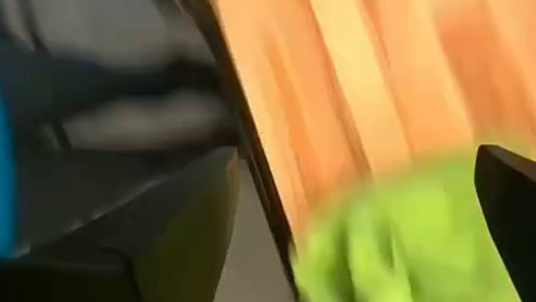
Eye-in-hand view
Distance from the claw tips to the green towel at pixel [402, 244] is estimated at 24cm.
